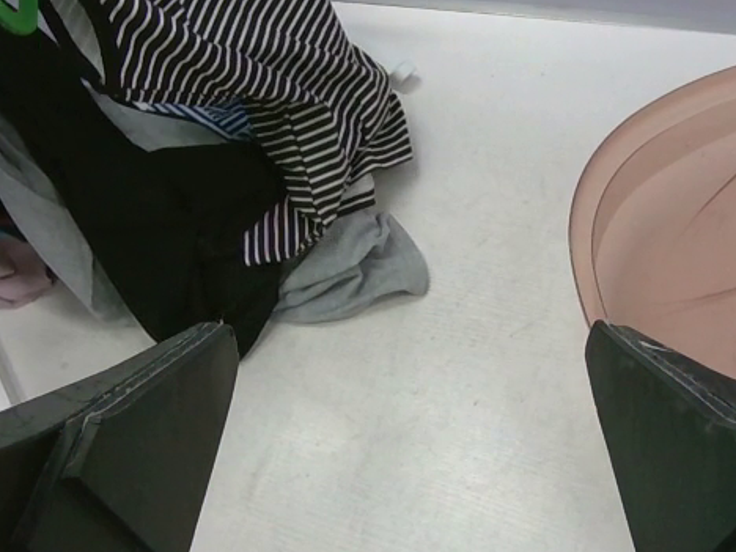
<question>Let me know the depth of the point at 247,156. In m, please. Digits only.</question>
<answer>0.641</answer>
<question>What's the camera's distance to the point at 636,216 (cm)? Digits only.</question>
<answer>52.8</answer>
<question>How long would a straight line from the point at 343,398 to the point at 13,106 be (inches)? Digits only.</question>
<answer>14.5</answer>
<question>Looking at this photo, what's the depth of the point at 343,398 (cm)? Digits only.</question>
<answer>55.6</answer>
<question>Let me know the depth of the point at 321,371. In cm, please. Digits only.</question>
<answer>57.4</answer>
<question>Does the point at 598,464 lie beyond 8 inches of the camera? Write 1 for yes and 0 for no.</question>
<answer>1</answer>
